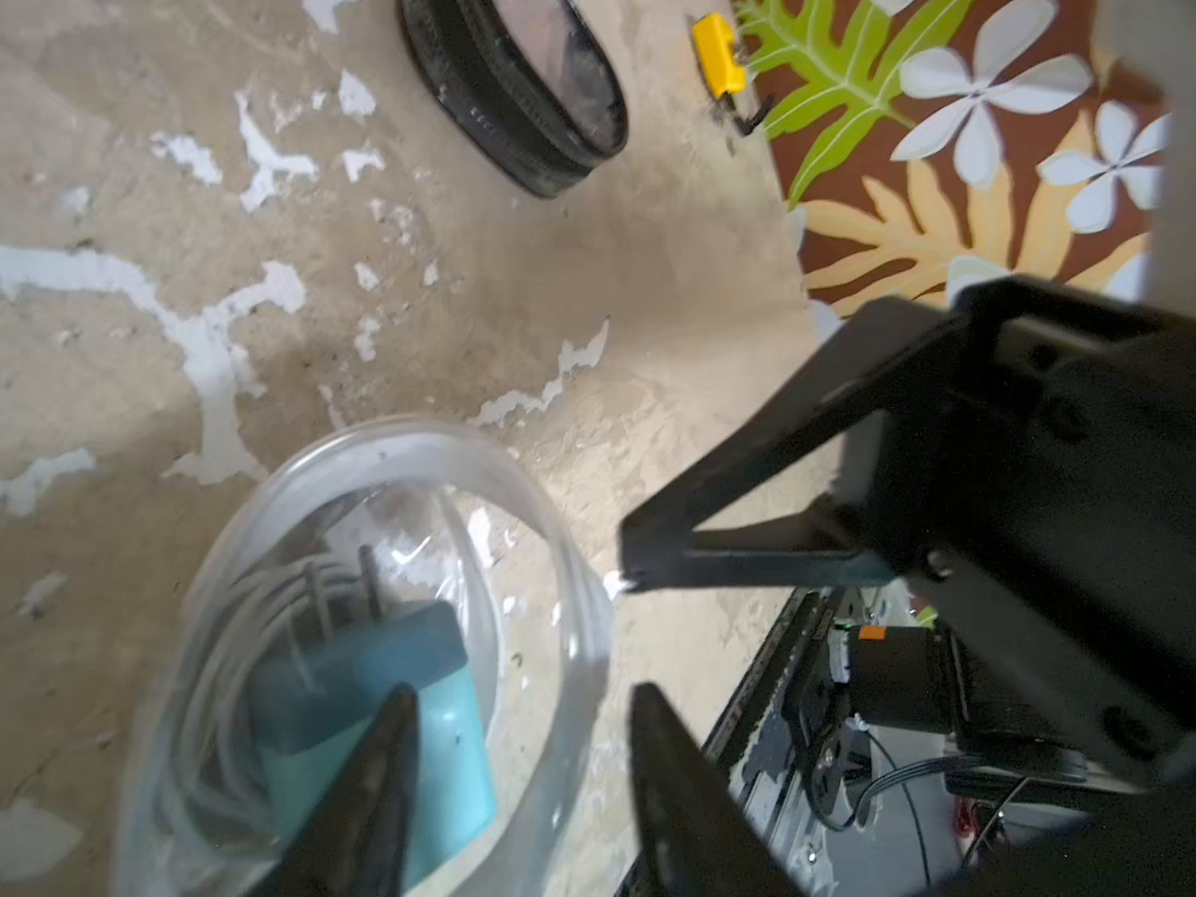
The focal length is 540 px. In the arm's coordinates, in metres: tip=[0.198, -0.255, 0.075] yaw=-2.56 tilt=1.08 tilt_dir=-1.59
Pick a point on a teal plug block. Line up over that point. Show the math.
Teal plug block: pixel (314, 729)
Spot straight below the gripper: (524, 716)
Offset right in the picture ≈ -0.020 m
Offset up in the picture ≈ -0.003 m
Picture right, in the arm's axes = (cos(yaw), sin(yaw)) = (cos(-2.56), sin(-2.56)) = (-0.836, -0.549)
Picture up, in the arm's axes = (-sin(yaw), cos(yaw)) = (0.549, -0.836)
Move = offset right * picture right + offset up * picture up = -0.020 * (-0.836, -0.549) + (-0.003) * (0.549, -0.836) = (0.015, 0.013) m
Goal = tip + move = (0.198, -0.255) + (0.015, 0.013) = (0.213, -0.242) m
Distance to move = sqrt(0.015^2 + 0.013^2) = 0.01985 m
Already lined up (within 0.02 m)? 0.01985 < 0.02, so yes
